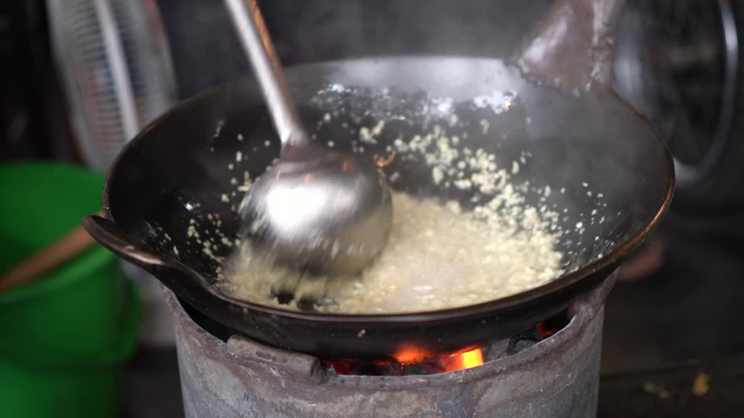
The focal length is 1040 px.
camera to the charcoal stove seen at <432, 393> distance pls 25 in
